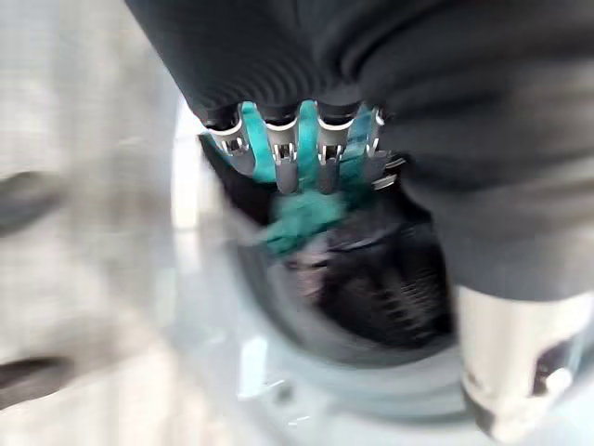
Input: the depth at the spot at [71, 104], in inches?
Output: 15.9
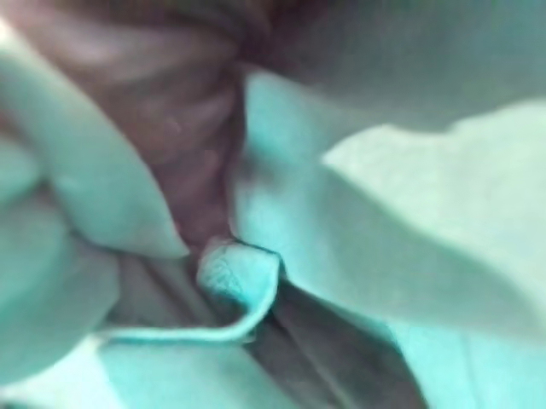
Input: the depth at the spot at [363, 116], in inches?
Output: 2.9
